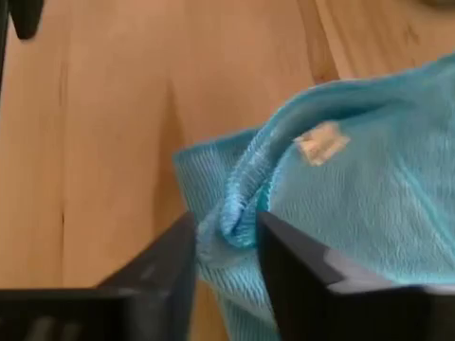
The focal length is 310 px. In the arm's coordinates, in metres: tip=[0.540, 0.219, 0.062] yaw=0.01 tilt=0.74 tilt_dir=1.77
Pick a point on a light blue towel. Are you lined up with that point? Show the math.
Light blue towel: at (395, 203)
Going straight down, the gripper lands at: (234, 242)
Error right in the image ≈ 0.082 m
Error up in the image ≈ 0.020 m
Image right, in the arm's axes = (cos(yaw), sin(yaw)) = (cos(0.01), sin(0.01)) = (1.000, 0.010)
Image up, in the arm's axes = (-sin(yaw), cos(yaw)) = (-0.010, 1.000)
Move = error right × image right + error up × image up = 0.082 × (1.000, 0.010) + 0.020 × (-0.010, 1.000) = (0.082, 0.021) m
Target = tip + move = (0.540, 0.219) + (0.082, 0.021) = (0.622, 0.240) m
Length of the move = √(0.082² + 0.021²) = 0.085 m
Lined up (within 0.02 m)? 0.085 ≥ 0.02, so no
